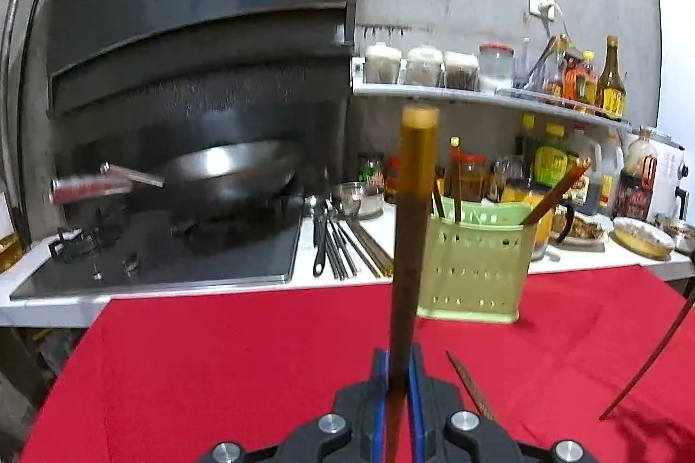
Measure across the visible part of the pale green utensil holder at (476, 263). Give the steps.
Actual span ≈ 15.0 cm
Edges: (470, 320), (484, 206)
Span in the image = √((484 - 470)² + (320 - 206)²) = 115 px
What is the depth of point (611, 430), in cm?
25.3
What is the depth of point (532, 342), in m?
0.373
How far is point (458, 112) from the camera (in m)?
0.784
